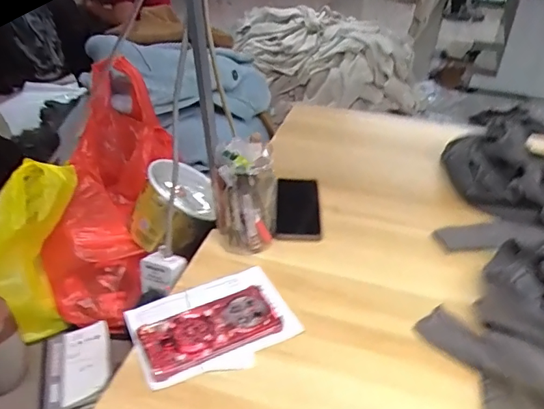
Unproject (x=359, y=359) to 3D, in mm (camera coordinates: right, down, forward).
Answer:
(103, 182, 571)

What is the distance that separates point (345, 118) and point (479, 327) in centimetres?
56.2

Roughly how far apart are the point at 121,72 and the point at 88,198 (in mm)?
269

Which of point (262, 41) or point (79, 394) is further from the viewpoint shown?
point (262, 41)

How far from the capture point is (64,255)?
0.781 meters

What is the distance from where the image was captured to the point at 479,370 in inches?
21.61

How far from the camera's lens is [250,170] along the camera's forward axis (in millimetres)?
642

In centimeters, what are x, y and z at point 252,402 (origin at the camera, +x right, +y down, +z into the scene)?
(-2.1, 21.3, 52.2)

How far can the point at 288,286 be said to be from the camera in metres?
0.653

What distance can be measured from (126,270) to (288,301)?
319 millimetres

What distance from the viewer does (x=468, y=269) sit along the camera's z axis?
696mm

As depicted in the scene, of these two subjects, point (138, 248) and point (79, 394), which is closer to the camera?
point (79, 394)

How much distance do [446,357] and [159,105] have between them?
2.349 feet

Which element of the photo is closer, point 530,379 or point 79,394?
point 530,379

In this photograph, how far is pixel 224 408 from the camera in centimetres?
51.6

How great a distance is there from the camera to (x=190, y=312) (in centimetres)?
59.9

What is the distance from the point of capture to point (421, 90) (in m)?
2.612

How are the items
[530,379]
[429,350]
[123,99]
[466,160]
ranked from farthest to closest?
1. [123,99]
2. [466,160]
3. [429,350]
4. [530,379]

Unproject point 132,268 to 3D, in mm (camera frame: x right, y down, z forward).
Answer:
(-232, 107, 808)

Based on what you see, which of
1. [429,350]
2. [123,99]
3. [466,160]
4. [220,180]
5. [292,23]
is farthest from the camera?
[292,23]

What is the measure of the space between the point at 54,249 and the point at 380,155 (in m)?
0.660

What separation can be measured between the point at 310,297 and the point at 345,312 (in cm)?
4.9

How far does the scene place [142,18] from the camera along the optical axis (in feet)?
3.923
